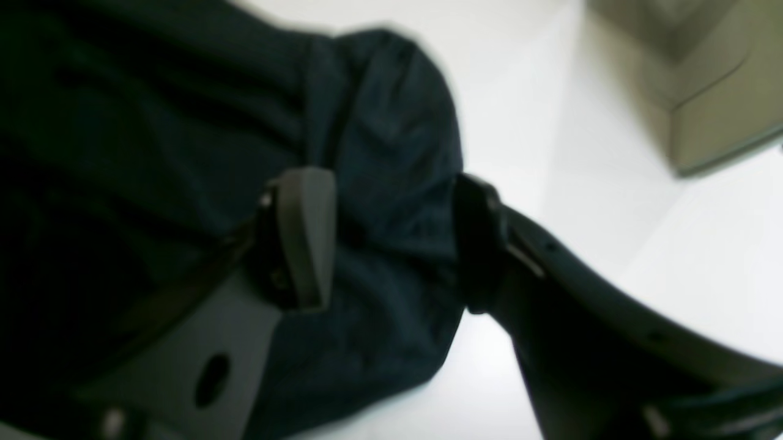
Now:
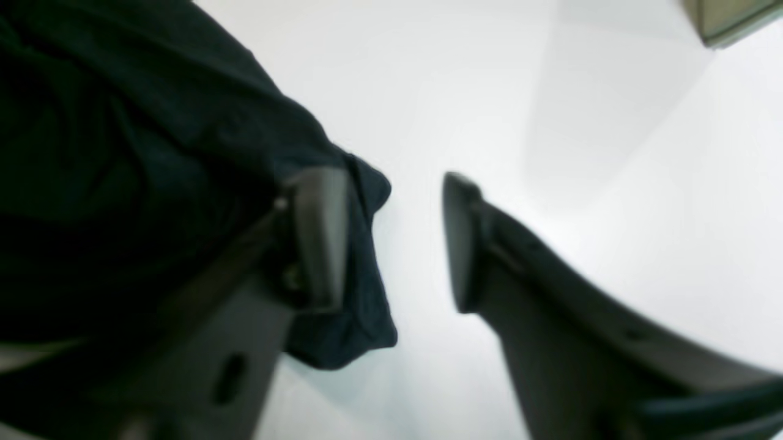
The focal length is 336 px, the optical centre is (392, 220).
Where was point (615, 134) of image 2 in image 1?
[607, 257]
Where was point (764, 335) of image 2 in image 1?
out of view
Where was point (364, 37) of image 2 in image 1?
hidden
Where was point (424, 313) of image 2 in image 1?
[455, 422]
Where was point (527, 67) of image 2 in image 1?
[533, 203]
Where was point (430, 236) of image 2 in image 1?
[460, 351]
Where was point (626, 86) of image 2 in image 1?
[613, 216]
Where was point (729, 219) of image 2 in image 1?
[711, 330]
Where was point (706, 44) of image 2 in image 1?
[681, 176]
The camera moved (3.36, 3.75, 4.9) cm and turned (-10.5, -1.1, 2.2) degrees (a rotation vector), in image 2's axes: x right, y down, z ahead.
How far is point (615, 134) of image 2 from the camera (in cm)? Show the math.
Match in image 1: (607, 257)
Lens distortion: small
Corrected for the turn = (607, 257) rotated by (10.5, 1.1, -2.2) degrees = (616, 187)
Disparity in y = 187 - 134 = 53 px
Pixels from centre = 187 - 220 = -33 px
Depth = (focal length * move down - pixels from centre * move ahead) / disparity = (336 * 3.75 - (-33) * 4.9) / 53 = (1260 - (-161.7)) / 53 = 1421.7 / 53 = 26.8 cm
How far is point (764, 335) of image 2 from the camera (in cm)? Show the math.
Match in image 1: out of view, so can't triangulate
Depth ≈ 28.7 cm
